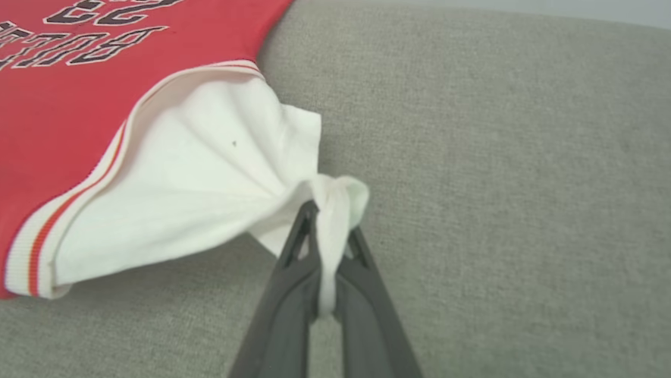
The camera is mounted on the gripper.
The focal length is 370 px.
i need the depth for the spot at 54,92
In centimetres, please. approx. 20.5 centimetres
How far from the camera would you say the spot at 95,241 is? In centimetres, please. approx. 12.6 centimetres
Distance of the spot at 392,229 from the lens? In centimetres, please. approx. 17.1 centimetres
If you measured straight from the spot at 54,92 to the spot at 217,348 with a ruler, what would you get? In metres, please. approx. 0.178 metres
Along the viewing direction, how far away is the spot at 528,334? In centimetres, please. approx. 14.6 centimetres
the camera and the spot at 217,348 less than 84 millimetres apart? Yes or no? no
